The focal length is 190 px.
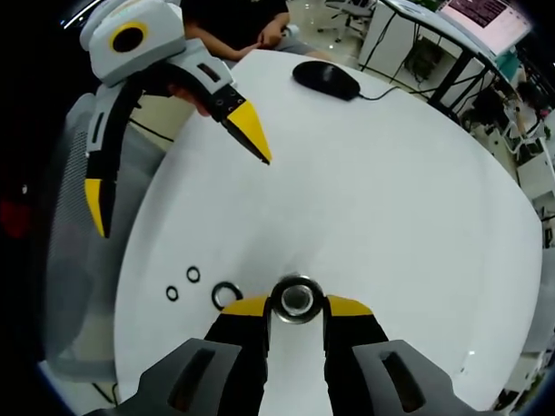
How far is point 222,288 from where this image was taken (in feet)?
0.610

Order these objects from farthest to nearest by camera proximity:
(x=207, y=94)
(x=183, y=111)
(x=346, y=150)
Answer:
(x=183, y=111), (x=346, y=150), (x=207, y=94)

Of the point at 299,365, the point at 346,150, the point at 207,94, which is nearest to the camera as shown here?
the point at 207,94

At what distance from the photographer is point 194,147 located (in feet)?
0.771

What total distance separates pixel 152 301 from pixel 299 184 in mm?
232

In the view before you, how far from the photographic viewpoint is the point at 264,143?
135mm

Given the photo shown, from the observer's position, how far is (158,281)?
189 mm

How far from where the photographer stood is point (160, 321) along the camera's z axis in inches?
6.88

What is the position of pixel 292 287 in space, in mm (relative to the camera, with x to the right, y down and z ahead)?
(10, 56, 127)

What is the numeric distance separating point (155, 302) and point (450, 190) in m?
0.443

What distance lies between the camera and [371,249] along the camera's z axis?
19.2 cm

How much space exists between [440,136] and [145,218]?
482 millimetres

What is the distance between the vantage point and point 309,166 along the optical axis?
22.0 centimetres

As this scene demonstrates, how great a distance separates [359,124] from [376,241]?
0.530ft

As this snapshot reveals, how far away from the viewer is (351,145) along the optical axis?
8.95 inches

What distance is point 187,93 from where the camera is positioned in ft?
0.495

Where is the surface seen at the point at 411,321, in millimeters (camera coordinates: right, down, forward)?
(162, 140, 163)

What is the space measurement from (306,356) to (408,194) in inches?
9.09

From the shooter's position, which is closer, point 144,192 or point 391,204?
point 391,204

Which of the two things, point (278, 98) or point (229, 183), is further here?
point (278, 98)

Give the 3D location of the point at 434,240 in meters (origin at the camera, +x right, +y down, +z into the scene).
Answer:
(0.206, 0.041, 0.189)

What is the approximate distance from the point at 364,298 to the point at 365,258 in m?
0.045

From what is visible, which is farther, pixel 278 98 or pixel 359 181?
pixel 278 98
